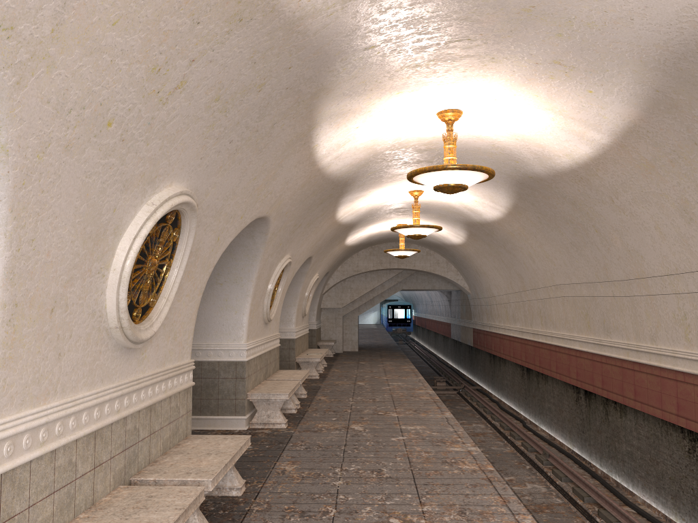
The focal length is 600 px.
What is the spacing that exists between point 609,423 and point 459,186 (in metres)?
5.51

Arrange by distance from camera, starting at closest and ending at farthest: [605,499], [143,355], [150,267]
[150,267], [143,355], [605,499]

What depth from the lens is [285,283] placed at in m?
11.6

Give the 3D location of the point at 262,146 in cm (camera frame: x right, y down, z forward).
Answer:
(-77, -103, 543)

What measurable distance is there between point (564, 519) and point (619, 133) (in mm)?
5251

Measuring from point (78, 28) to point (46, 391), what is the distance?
193 centimetres

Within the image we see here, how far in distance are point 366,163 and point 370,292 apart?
571 inches

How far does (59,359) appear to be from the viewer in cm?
341

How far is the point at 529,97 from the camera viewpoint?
629cm

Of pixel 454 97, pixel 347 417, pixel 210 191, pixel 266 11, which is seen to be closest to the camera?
pixel 266 11

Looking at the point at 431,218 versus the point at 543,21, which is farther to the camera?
the point at 431,218

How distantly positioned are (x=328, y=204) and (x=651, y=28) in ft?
20.4

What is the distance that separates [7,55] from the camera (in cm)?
224

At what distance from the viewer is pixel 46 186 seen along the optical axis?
2855 millimetres

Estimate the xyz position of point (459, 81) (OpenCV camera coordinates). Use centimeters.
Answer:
(110, -180, 604)

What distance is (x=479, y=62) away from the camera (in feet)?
18.3

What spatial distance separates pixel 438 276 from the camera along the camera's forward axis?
72.5 ft

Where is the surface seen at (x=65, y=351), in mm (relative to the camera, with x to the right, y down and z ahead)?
(-1625, 518, 3468)

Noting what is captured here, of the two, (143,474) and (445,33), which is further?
(445,33)

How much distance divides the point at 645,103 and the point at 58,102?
4.90 meters

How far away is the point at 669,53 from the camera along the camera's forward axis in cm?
463

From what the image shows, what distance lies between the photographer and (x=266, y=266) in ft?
29.8
